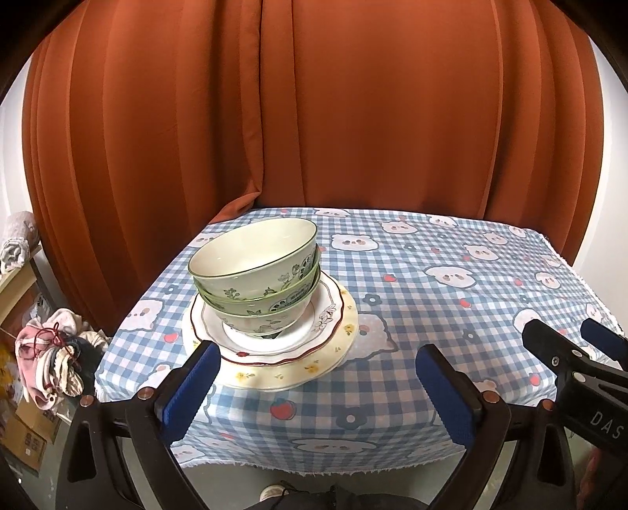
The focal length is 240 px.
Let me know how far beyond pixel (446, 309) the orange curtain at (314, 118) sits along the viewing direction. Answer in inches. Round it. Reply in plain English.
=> The orange curtain at (314, 118) is 7 inches farther back.
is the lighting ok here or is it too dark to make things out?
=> The lighting is fine, bright enough to see the table and everything on it clearly.
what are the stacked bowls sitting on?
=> The bowls are sitting on a stack of plates.
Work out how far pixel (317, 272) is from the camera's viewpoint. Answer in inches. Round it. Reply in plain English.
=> Approximately 9 inches.
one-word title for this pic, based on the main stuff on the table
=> Dishes
